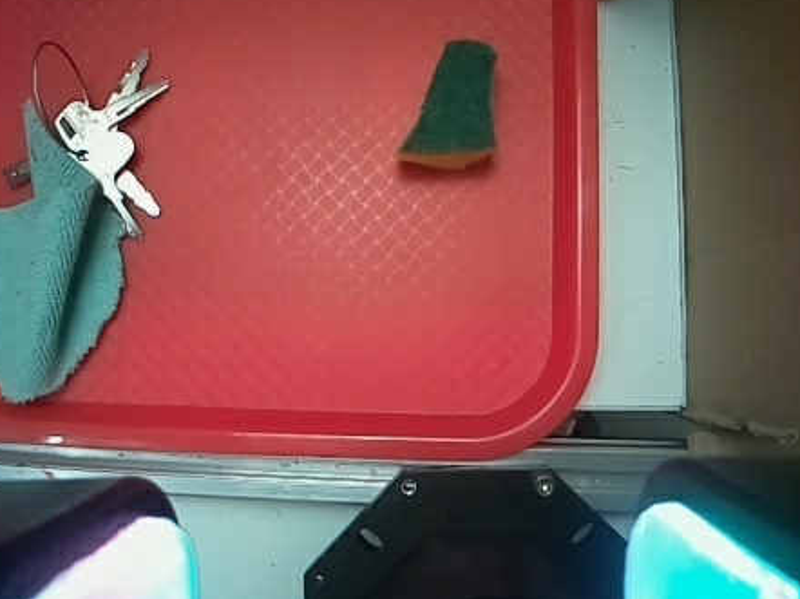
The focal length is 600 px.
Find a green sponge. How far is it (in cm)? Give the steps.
Position in the image: (451, 136)
Endpoints: (426, 94), (492, 123)
Size in the image = sqrt((492 - 426)^2 + (123 - 94)^2) = 72 px
Real size: about 3.1 cm
Distance from the camera = focal length * real size / size in the image = 600 * 3.1 / 72 = 25.8 cm
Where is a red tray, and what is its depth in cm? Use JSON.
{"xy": [335, 299], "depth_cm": 28.0}
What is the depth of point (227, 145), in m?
0.285
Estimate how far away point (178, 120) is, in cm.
28.7
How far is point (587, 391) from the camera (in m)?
0.279
